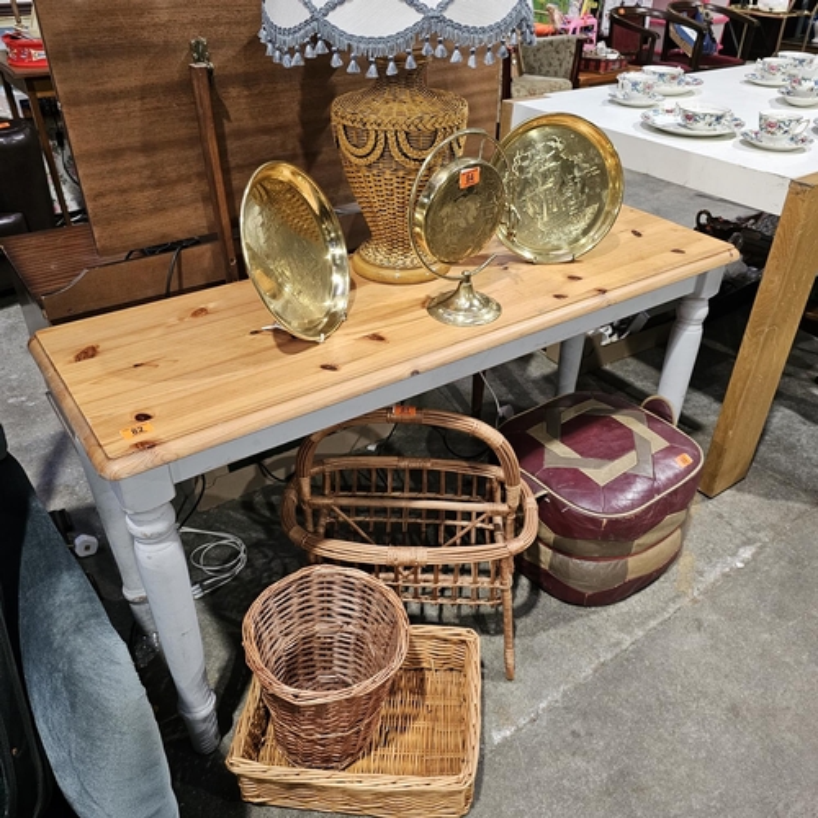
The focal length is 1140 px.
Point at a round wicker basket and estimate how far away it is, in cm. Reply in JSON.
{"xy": [326, 660], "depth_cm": 190.4}
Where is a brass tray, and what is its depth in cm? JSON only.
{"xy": [295, 251], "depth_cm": 176.2}
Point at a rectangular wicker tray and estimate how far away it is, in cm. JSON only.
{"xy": [400, 746], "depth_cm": 183.3}
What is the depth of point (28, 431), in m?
2.671
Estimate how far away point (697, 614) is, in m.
2.125
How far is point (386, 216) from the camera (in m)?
1.831
